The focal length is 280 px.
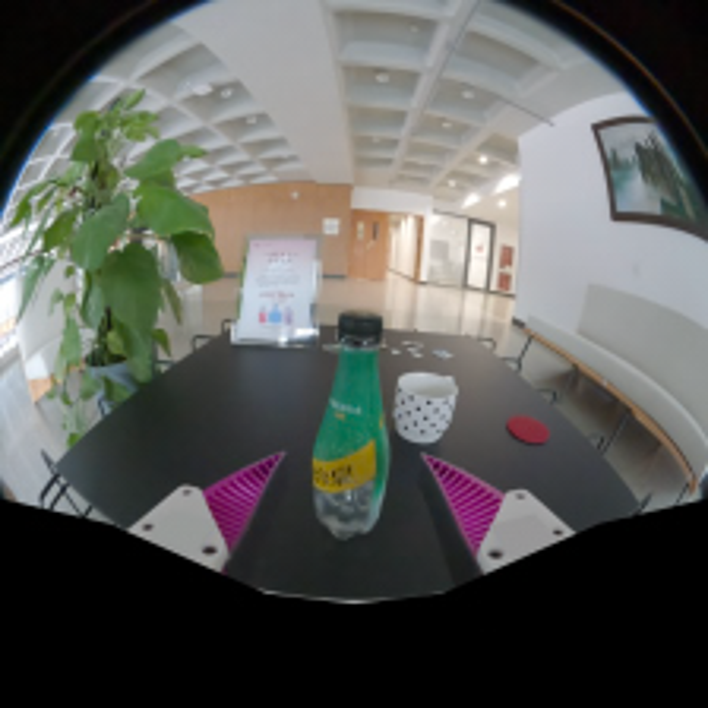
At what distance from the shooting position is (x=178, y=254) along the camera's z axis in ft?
2.216

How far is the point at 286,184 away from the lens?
22.160 feet

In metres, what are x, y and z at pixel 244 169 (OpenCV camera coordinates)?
(-2.794, -4.697, 5.461)

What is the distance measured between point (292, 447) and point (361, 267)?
25.154 ft

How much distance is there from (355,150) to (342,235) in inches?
112.68

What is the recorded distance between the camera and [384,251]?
24.534 ft

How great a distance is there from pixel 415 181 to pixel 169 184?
724.9 centimetres

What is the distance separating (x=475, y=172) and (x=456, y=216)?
2538 millimetres

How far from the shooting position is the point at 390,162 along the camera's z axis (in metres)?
5.318

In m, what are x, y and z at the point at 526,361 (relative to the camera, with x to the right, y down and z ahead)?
(1.481, 0.074, 2.055)

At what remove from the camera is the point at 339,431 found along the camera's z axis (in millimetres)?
187

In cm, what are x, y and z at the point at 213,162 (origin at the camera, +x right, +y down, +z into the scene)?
(-317.8, -428.8, 444.7)

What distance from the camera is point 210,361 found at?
1.974 feet

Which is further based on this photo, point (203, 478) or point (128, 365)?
point (128, 365)

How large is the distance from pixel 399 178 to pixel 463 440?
7548mm

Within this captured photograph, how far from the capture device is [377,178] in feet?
20.433

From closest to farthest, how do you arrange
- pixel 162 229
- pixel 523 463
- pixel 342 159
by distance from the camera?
1. pixel 523 463
2. pixel 162 229
3. pixel 342 159

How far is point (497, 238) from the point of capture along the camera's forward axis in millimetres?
7192

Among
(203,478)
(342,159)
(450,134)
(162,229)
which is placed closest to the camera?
(203,478)

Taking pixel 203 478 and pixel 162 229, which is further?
pixel 162 229

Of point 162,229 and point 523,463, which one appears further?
point 162,229

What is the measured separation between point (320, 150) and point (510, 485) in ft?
18.918

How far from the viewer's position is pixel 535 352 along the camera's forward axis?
2.343m
